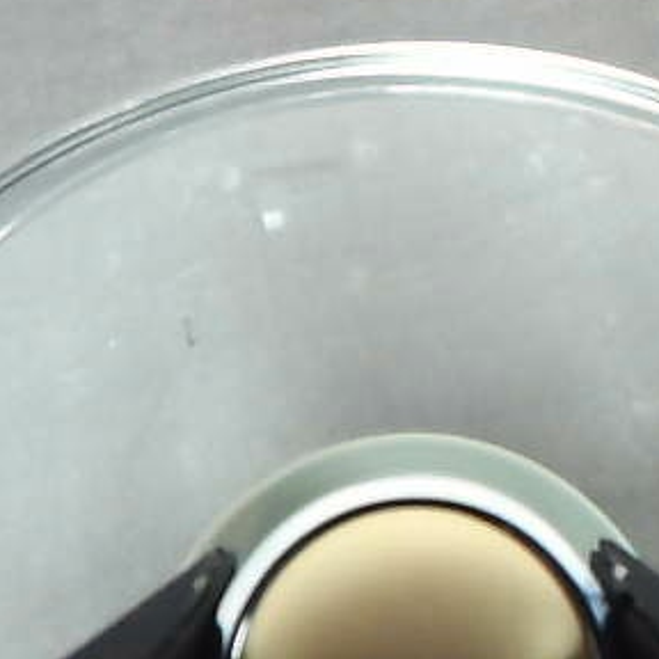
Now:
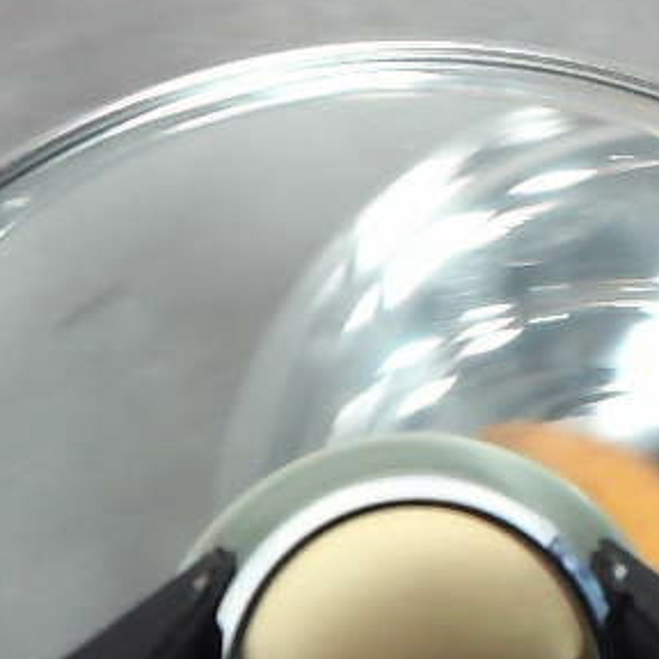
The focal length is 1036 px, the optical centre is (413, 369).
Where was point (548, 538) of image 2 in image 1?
moved
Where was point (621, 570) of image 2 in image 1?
on the gripper
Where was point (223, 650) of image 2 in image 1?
moved
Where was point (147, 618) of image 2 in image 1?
on the gripper
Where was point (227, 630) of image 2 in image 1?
moved
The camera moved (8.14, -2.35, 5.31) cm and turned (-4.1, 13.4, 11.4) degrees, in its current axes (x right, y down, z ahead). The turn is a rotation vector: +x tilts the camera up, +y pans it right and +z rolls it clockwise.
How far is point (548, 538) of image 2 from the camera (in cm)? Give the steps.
Match in image 1: it moved, so can't triangulate
Depth by eye ~ 11.2 cm
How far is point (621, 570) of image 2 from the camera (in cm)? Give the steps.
Match in image 1: it moves with the camera, so can't triangulate
Depth by eye ~ 12.0 cm
